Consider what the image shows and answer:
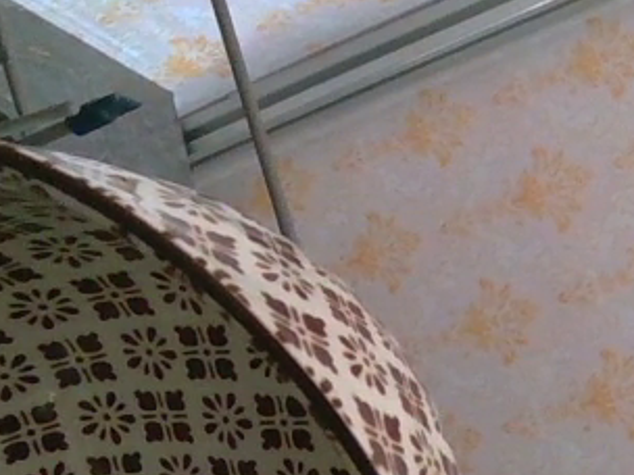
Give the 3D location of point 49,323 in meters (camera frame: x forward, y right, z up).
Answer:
(0.133, -0.040, -0.014)

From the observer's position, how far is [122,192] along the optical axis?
0.076m

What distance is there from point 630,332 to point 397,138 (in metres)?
0.211

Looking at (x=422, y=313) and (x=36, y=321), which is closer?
(x=36, y=321)

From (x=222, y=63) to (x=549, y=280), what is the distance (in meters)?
0.262

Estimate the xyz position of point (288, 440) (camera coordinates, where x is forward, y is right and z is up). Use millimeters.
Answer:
(128, -4, -32)

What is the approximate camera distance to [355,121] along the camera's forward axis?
59.7 cm

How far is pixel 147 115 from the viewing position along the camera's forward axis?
55.1cm

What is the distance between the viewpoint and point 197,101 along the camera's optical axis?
24.10 inches

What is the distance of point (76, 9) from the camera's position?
0.496 meters

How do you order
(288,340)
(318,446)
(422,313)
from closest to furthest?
(288,340) → (318,446) → (422,313)

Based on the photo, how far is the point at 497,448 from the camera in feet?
1.678

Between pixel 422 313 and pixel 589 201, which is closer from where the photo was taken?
pixel 589 201

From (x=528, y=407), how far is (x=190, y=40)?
31.6cm

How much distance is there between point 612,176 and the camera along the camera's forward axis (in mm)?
510

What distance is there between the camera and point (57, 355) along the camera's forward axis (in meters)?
0.137

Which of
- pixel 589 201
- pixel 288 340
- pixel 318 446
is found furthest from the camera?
pixel 589 201

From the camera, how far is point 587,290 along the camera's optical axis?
1.656ft

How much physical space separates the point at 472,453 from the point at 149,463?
1.349 feet

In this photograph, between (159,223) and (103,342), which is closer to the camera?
(159,223)

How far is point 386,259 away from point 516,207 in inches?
3.82

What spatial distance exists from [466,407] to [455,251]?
0.106m

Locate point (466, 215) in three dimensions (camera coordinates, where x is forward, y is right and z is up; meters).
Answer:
(0.549, 0.101, 0.015)
